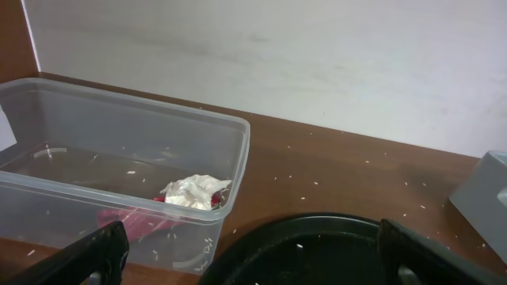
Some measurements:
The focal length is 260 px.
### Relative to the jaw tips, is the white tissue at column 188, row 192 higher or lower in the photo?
higher

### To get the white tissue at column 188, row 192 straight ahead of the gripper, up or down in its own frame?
down

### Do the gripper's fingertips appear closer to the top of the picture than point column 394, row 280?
yes

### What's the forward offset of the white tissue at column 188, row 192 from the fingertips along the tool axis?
19.1 centimeters

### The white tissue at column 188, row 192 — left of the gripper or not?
yes

